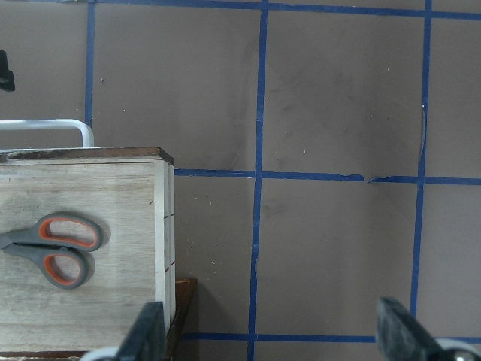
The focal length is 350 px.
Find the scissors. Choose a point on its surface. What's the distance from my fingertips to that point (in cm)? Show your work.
Where the fingertips would meet: at (268, 307), depth ≈ 16.0 cm
Scissors: at (35, 244), depth ≈ 37.1 cm
Forward = object depth - fingertip depth = 37.1 - 16.0 = 21.1 cm
Right of the fingertips ≈ -23.1 cm
Down from the fingertips ≈ 0.9 cm
Total distance = sqrt(forward^2 + right^2 + down^2) = sqrt(21.1^2 + (-23.1)^2 + 0.9^2) = 31.3 cm
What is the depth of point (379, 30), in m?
0.498
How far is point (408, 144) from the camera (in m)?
0.506
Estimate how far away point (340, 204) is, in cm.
50.7
